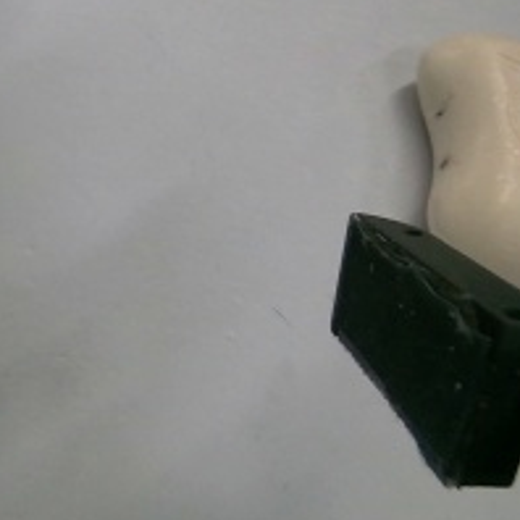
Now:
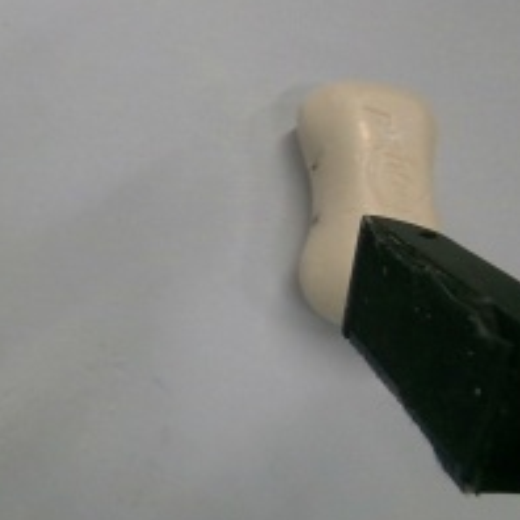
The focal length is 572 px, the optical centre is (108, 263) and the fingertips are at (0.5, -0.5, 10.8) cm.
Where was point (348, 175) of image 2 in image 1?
[483, 119]
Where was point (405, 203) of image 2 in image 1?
out of view
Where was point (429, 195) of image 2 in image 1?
out of view
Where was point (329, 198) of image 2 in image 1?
[462, 141]
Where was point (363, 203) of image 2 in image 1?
[508, 143]
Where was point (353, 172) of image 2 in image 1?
[491, 115]
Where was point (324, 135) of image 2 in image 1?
[455, 80]
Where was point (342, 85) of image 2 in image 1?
[472, 34]
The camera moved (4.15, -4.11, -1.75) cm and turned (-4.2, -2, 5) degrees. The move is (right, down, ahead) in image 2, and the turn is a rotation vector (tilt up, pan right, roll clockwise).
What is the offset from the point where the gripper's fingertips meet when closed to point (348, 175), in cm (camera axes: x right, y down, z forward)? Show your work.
In image 1: (483, 119)
Lens distortion: small
With the camera's turn undone = (483, 119) rotated by (4.2, 2, -5) degrees = (505, 34)
Shift in x = 505 - 348 = 157 px
Pixels from centre = 505 - 108 = 397 px
Depth = (focal length * move right - pixels from centre * move ahead) / shift = (572 * 4.15 - 397 * (-1.75)) / 157 = (2373.8 - (-694.75)) / 157 = 3068.55 / 157 = 19.5 cm
Right of the camera = (x - centre x) * depth / focal length = (348 - 108) * 19.5 / 572 = 8.2 cm
Down from the camera = (y - centre y) * depth / focal length = (175 - 263) * 19.5 / 572 = -3.0 cm
Offset = (right, down, depth) - fingertips = (8.2, -3.0, 19.5) - (0.5, -0.5, 10.8) = (7.7, -2.5, 8.7) cm
Is that point where the fingertips would close? no
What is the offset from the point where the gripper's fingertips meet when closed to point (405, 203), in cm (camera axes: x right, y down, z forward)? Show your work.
In image 1: out of view, so can't triangulate
Depth ~ 18.3 cm
Right of the camera = (x - centre x) * depth / focal length = (405 - 108) * 18.3 / 572 = 9.5 cm
Down from the camera = (y - centre y) * depth / focal length = (203 - 263) * 18.3 / 572 = -1.9 cm
Offset = (right, down, depth) - fingertips = (9.5, -1.9, 18.3) - (0.5, -0.5, 10.8) = (9.0, -1.4, 7.5) cm
Is that point where the fingertips would close? no
